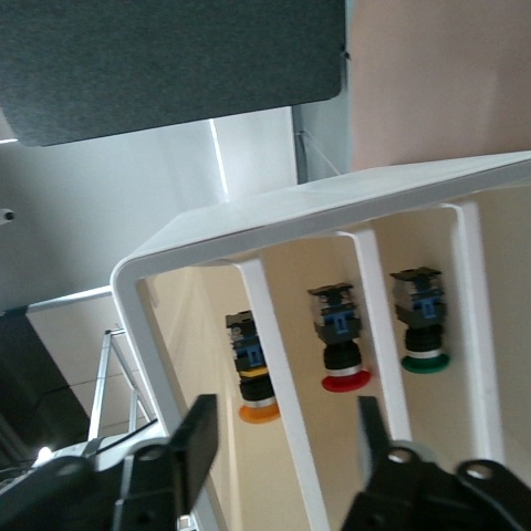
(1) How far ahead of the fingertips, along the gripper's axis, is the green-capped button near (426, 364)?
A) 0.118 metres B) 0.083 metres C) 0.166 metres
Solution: C
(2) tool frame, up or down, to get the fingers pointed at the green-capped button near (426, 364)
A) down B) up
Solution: A
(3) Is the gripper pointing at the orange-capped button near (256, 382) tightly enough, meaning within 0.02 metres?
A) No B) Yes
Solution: A
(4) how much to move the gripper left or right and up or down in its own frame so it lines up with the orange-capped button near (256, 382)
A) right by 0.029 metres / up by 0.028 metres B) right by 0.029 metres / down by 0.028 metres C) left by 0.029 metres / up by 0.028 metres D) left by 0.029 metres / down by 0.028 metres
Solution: D
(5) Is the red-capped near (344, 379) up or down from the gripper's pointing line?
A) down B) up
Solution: A
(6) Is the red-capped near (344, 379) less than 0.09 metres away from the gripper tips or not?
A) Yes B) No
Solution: B
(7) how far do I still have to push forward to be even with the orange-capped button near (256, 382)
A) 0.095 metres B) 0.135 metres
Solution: B
